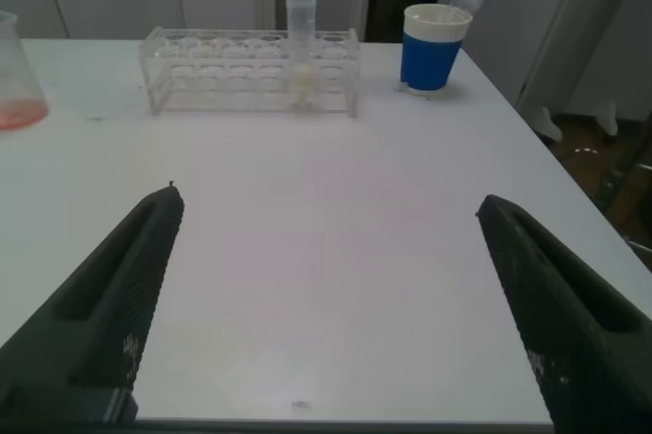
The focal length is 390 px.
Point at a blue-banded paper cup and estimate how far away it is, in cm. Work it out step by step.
Location: (436, 28)
Opposite edges: (403, 47), (457, 51)
Apparent size = sqrt((457 - 403)^2 + (51 - 47)^2) = 54 px
Physical size: about 6.3 cm
Depth = focal length * physical size / apparent size = 390 * 6.3 / 54 = 45.5 cm
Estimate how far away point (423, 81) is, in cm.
48.3
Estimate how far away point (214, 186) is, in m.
0.356
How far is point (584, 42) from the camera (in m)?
1.532
